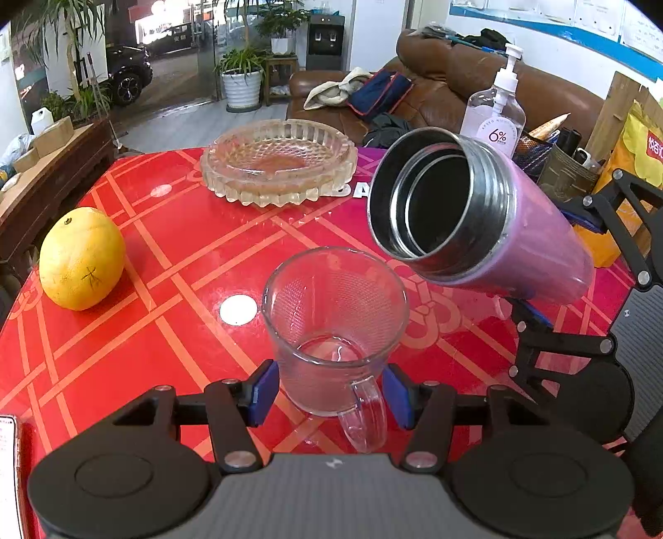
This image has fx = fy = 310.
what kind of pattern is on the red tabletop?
lighter crisscrossing line pattern

From where the camera is, is the spot at pixel (391,423) the more distant one compared to the pump bottle at (495,112)?
no

Am I right that the red table at (145,290) is closer to the camera than the spot at (81,259), or not?
no

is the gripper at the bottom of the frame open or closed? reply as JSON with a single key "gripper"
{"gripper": "open"}

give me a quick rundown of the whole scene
A red patterned table holds a clear glass mug, a round glass dish, a yellow fruit and a purple metal-lined tumbler, with a black gripper in the foreground and another gripper-like device at the right. Behind the table are a pump bottle, a yellow-orange bag and a brown leather sofa with clothes and bags on it. Potted plants and part of a dark car show up further back.

How far away does the spot at pixel (124,277) sit from the point where this was shot?
around 257 millimeters

is the spot at pixel (224,75) more distant from the lens than the spot at pixel (407,218)
yes

